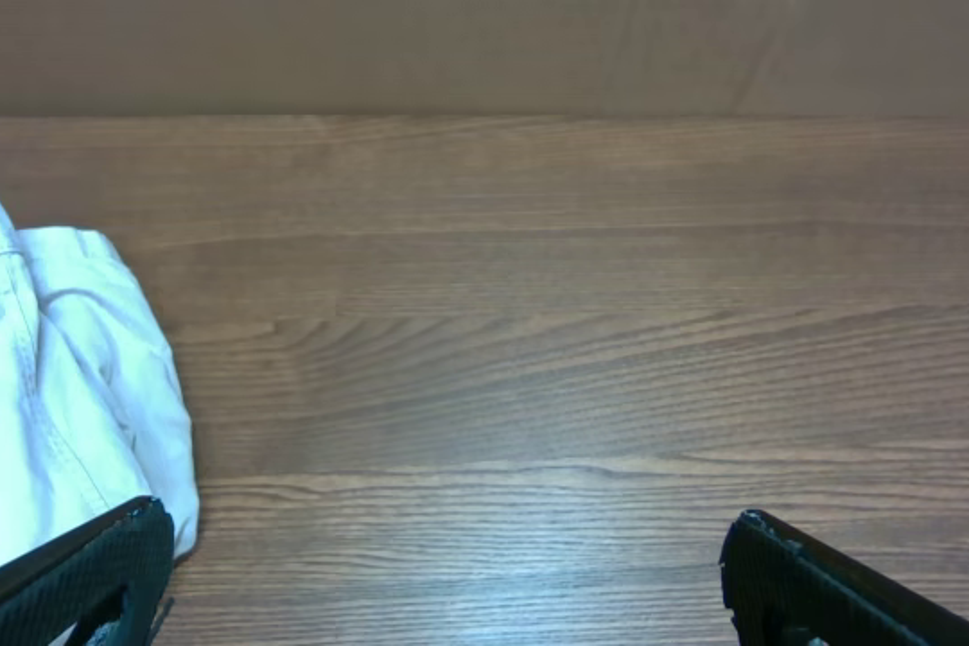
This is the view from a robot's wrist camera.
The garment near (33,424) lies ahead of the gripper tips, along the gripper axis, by 18 cm.
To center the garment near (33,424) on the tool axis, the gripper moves 22 cm to the left and 11 cm down.
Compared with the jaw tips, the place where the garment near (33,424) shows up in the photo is higher.
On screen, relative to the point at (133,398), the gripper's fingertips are lower.
